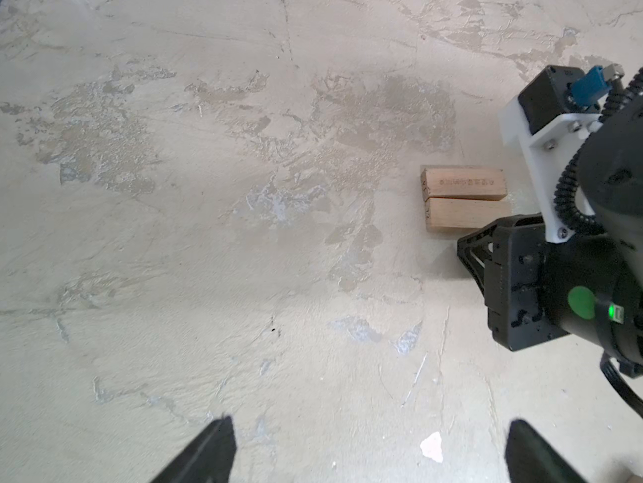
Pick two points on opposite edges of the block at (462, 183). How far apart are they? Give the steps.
True span ≈ 7.8 cm
Endpoints: (422, 183), (505, 183)
Apparent span = 505 − 422 = 83 px
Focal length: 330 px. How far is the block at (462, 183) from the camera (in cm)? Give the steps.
Depth = focal length × true span ÷ apparent span = 330 × 7.8 ÷ 83 = 31.0 cm
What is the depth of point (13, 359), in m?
0.226
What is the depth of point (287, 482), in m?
0.226
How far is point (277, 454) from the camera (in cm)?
23.0
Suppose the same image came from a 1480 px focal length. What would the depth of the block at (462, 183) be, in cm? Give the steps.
Depth = focal length × true span ÷ apparent span = 1480 × 7.8 ÷ 83 = 139.1 cm
